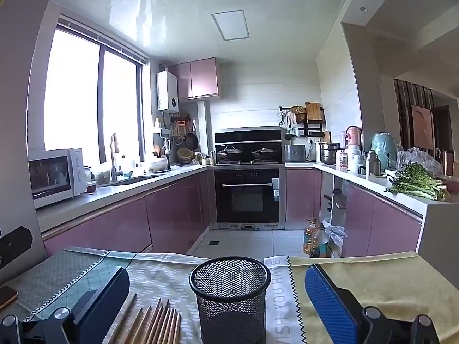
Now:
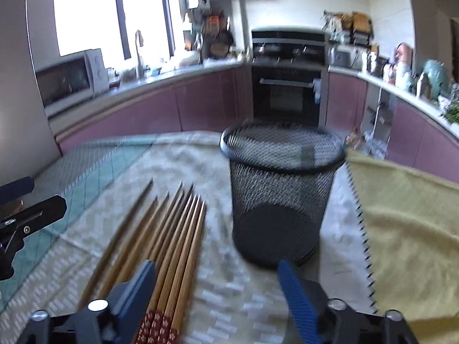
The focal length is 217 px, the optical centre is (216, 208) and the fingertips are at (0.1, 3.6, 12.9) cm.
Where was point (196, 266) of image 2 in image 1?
out of view
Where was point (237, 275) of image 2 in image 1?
out of view
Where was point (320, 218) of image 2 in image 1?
[262, 320]
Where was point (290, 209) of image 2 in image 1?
[241, 315]
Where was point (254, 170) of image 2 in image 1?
[212, 300]
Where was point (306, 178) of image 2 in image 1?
[246, 300]
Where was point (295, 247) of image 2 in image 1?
[245, 341]
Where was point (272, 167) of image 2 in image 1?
[224, 297]
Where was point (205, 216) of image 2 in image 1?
[180, 323]
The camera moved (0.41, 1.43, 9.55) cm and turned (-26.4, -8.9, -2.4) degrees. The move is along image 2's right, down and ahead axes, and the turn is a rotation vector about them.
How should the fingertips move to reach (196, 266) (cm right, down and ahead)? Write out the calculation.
Same point in image 1: out of view, so can't triangulate
Estimated depth ≈ 18.4 cm
Right of the camera ≈ -1.8 cm
Down from the camera ≈ 5.1 cm
Offset = (right, down, depth) - fingertips = (-1.8, 5.1, 18.4) - (0.1, 3.6, 12.9) = (-1.9, 1.5, 5.5) cm
Between the fingers? no
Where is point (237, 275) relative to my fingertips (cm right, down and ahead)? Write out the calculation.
Same point in image 1: out of view, so can't triangulate
Estimated depth ≈ 17.0 cm
Right of the camera ≈ 1.8 cm
Down from the camera ≈ 5.5 cm
Offset = (right, down, depth) - fingertips = (1.8, 5.5, 17.0) - (0.1, 3.6, 12.9) = (1.7, 1.9, 4.1) cm
Between the fingers? no
